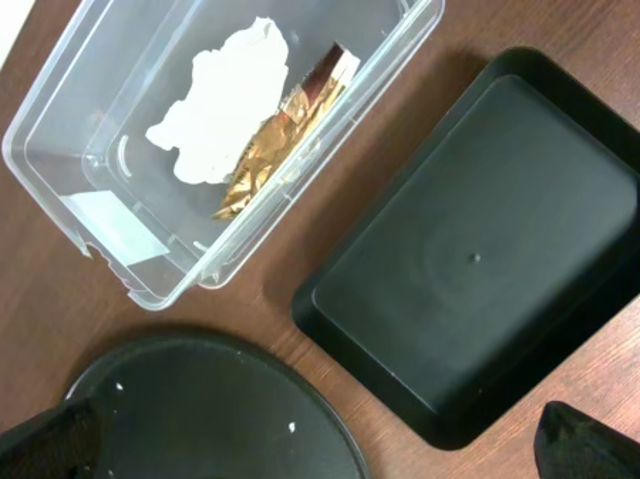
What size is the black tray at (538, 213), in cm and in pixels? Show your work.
Actual size ~ 28.2 cm
Opposite edges: (379, 397), (623, 119)
Apparent size = sqrt((623 - 379)**2 + (397 - 119)**2) = 370 px
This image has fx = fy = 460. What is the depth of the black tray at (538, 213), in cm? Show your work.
Distance = focal length * actual size / apparent size = 460 * 28.2 / 370 = 35.1 cm
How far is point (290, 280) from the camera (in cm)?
42.9
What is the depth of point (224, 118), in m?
0.364
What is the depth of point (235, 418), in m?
0.464
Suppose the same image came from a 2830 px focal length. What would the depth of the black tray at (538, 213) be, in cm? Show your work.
Distance = focal length * actual size / apparent size = 2830 * 28.2 / 370 = 215.7 cm
